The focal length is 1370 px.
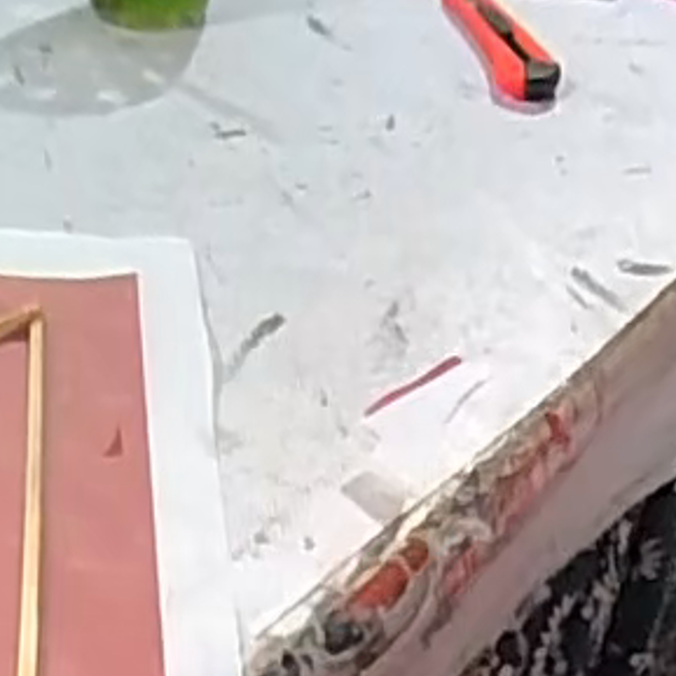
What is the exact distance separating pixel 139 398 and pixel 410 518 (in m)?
0.085

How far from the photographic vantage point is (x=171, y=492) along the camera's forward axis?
1.153ft

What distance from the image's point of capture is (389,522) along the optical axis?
1.141 feet

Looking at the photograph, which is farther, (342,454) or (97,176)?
(97,176)

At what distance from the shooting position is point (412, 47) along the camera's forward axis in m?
0.582

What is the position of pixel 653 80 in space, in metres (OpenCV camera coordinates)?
(0.131, -0.107, 0.580)

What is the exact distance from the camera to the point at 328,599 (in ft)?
1.070

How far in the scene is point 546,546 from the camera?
439 mm

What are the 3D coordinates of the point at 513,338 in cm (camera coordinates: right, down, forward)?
(5.3, 0.0, 41.8)

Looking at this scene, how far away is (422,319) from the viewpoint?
1.379ft

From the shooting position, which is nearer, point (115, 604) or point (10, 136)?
point (115, 604)

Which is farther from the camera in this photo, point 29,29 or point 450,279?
point 29,29

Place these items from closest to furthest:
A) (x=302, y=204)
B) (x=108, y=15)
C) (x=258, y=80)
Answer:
1. (x=302, y=204)
2. (x=258, y=80)
3. (x=108, y=15)

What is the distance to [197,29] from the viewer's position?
0.606 m

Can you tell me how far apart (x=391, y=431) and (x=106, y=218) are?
0.141 m

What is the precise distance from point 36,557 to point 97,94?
0.259m

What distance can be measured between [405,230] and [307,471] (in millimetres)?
124

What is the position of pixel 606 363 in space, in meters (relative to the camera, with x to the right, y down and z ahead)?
(0.082, 0.008, 0.420)

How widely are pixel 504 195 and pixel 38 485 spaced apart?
0.210 m

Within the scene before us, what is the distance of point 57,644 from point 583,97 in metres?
0.342

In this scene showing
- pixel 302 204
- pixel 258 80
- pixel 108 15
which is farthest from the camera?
pixel 108 15

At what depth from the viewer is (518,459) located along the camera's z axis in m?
0.377

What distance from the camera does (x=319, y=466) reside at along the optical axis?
0.364 meters
